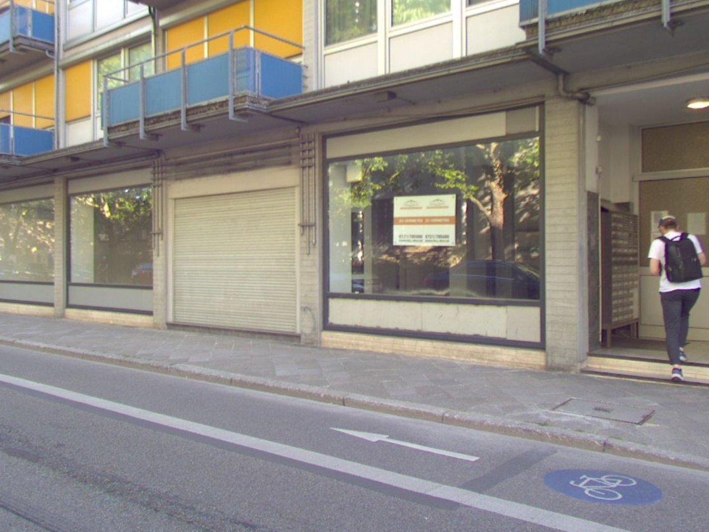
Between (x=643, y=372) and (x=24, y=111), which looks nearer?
(x=643, y=372)

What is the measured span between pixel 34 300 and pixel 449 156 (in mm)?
11759

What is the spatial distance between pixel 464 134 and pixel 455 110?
0.35 m

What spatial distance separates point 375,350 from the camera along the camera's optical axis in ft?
32.4

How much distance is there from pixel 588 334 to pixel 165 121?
7.18m

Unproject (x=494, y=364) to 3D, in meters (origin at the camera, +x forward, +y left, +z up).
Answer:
(8.77, -1.82, -1.25)

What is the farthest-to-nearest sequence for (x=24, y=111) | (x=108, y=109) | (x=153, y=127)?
(x=24, y=111) > (x=108, y=109) > (x=153, y=127)

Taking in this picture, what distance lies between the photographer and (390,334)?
9694mm

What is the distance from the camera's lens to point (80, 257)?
50.5 feet

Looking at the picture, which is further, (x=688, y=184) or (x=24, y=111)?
(x=24, y=111)

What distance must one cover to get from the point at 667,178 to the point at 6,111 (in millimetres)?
15942

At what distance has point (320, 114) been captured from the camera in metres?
9.85

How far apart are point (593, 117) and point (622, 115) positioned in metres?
1.48

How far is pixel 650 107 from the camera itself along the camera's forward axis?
8930 mm

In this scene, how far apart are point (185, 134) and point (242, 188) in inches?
53.7

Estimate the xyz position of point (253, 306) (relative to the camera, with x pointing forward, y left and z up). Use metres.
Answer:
(11.40, 1.80, -0.70)

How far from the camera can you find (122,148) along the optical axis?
1199cm

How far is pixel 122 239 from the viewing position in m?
21.0

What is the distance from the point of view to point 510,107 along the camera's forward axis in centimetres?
863

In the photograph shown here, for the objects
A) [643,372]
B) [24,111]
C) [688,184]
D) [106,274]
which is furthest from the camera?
[106,274]

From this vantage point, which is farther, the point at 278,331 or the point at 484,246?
the point at 484,246

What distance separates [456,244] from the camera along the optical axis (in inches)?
359

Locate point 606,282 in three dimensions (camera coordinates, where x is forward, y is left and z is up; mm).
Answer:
(8577, -3165, -197)
